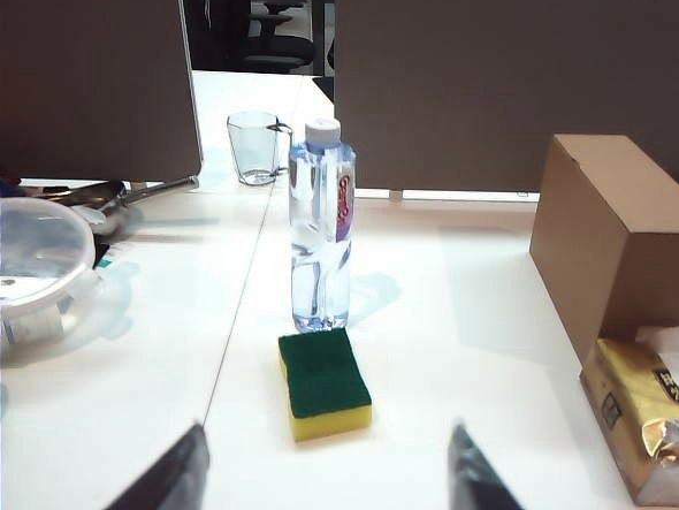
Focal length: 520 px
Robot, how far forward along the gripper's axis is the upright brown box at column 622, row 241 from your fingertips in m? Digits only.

0.338

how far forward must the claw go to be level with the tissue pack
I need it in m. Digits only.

0.223

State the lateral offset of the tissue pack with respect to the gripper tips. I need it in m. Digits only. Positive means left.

-0.228

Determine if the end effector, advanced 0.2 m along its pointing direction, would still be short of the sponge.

yes

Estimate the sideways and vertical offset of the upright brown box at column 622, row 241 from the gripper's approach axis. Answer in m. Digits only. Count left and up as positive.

(-0.220, -0.148)

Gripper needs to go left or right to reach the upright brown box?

right

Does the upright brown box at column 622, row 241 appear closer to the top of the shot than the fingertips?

yes

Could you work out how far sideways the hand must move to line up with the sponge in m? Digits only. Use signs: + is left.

+0.042

